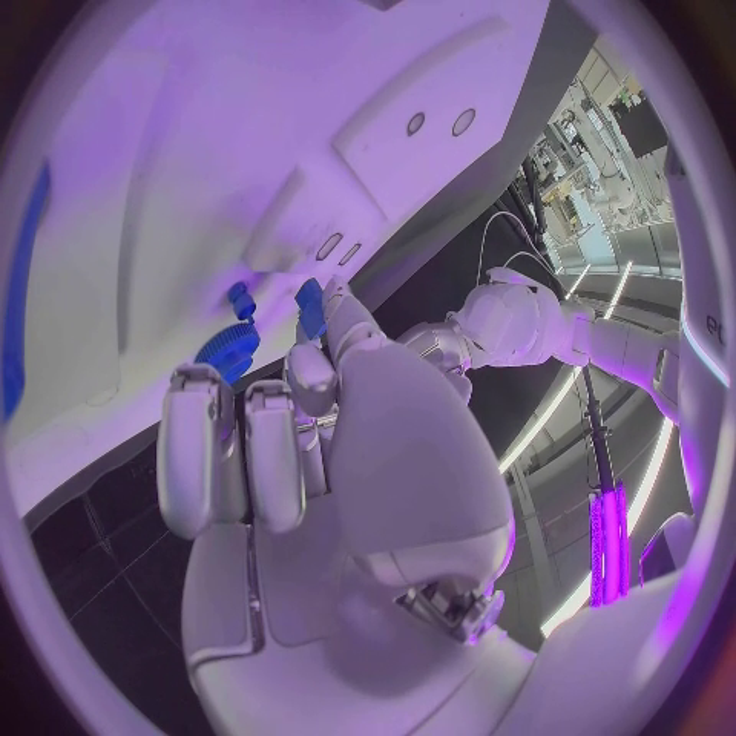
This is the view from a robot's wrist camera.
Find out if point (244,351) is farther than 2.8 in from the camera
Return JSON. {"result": true}
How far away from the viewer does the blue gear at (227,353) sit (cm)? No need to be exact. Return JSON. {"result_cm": 14}
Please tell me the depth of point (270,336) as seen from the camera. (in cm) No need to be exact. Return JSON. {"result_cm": 22}
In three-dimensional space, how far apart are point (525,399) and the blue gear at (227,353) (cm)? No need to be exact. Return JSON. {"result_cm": 150}
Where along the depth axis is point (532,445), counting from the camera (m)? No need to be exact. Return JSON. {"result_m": 2.47}
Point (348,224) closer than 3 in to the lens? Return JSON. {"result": false}
